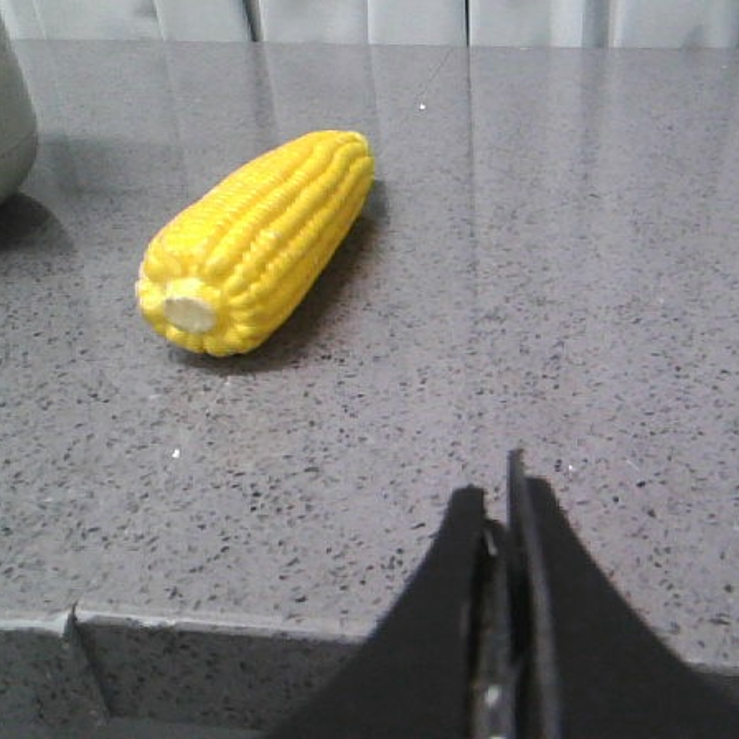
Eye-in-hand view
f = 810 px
Input: What is the lateral distance, with direction, from the gripper tips to the corn? Give it in m. Round it.
Output: 0.09 left
Input: How far forward, along the gripper's axis, is the corn from the tips of the jaws? Give it in m. Round it.
Output: 0.15
